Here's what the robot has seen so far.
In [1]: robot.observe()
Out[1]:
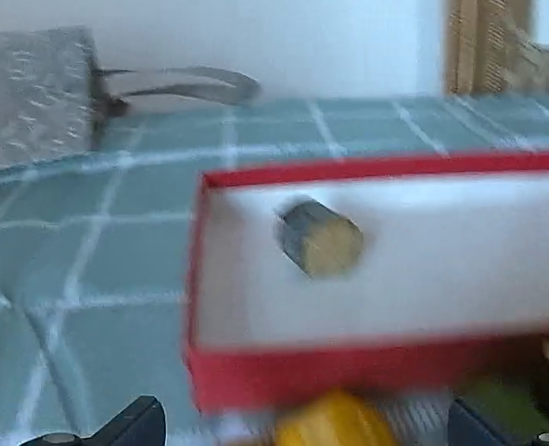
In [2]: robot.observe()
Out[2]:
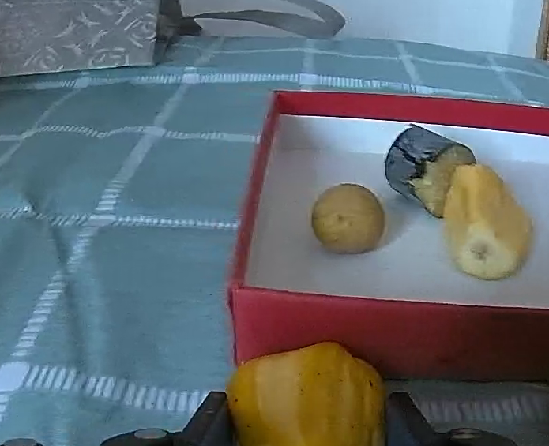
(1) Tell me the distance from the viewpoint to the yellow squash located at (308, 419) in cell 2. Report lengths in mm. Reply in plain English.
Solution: Roughly 134 millimeters from the viewpoint.
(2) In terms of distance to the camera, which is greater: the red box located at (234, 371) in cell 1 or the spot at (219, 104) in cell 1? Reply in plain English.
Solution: The spot at (219, 104) in cell 1 is more distant.
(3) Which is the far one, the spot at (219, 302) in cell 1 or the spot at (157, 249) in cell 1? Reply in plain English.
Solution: The spot at (157, 249) in cell 1 is further.
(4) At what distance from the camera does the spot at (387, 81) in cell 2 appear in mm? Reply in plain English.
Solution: 453 millimeters or so.
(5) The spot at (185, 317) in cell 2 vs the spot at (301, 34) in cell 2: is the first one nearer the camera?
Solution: Yes
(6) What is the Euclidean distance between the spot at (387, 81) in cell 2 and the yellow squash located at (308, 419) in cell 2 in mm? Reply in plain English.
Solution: Around 365 millimeters.
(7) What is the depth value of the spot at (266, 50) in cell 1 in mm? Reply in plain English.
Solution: The spot at (266, 50) in cell 1 sits about 802 millimeters away.
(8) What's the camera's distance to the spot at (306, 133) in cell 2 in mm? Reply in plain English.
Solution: It's 330 millimeters away.
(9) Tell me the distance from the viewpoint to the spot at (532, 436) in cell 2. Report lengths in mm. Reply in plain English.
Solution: Close to 162 millimeters.
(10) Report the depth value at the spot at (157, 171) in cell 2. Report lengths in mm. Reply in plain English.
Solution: Around 314 millimeters.
